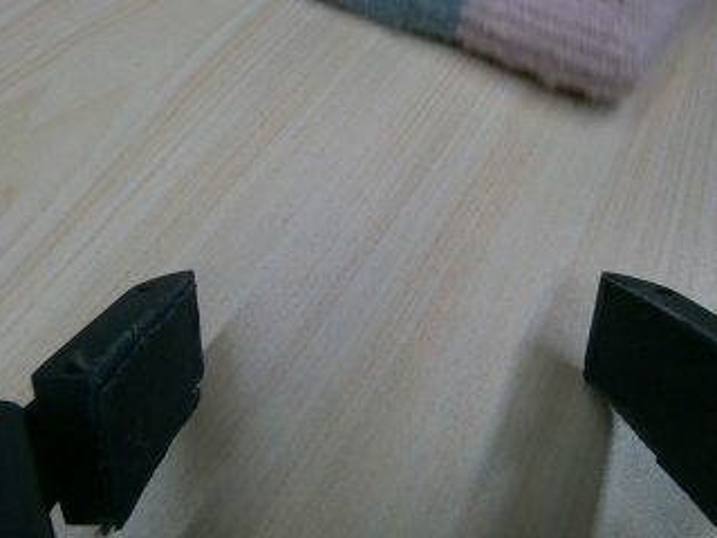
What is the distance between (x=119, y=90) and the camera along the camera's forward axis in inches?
5.53

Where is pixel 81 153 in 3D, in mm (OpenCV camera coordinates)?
(-75, -31, 129)

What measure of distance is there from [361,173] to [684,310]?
0.079 meters

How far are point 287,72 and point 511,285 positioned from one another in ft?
0.296

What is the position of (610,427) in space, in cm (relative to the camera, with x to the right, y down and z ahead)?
(5.1, 3.2, 9.9)

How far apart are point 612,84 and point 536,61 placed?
2.2cm

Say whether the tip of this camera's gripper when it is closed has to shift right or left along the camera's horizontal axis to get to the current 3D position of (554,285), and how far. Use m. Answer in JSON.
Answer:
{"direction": "right", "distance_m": 0.038}

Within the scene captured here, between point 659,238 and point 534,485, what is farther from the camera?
point 659,238

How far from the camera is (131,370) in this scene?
0.066 m

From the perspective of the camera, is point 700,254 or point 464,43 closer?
point 700,254

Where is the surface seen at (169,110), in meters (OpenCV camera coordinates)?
(-0.054, -0.045, 0.137)

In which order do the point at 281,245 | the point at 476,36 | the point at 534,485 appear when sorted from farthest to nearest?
the point at 476,36 → the point at 281,245 → the point at 534,485

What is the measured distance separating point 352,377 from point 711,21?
0.165 metres

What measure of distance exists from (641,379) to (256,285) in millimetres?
78

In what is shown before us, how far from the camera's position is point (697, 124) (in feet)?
0.452

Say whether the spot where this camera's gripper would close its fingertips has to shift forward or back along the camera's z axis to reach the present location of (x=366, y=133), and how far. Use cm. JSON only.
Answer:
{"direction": "forward", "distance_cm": 2.0}

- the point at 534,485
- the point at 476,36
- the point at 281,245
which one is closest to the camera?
the point at 534,485

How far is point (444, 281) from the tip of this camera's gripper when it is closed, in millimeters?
13

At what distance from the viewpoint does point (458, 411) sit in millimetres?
100

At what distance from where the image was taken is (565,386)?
0.103 m

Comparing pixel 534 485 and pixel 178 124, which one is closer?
pixel 534 485

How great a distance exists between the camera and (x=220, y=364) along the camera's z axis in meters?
0.104

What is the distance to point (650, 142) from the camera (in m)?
0.135

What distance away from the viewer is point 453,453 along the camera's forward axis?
9.7cm

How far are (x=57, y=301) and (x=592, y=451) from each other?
0.120 m

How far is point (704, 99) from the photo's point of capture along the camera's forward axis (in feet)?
0.468

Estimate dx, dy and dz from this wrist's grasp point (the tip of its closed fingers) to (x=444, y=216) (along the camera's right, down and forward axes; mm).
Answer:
(13, -21, 9)
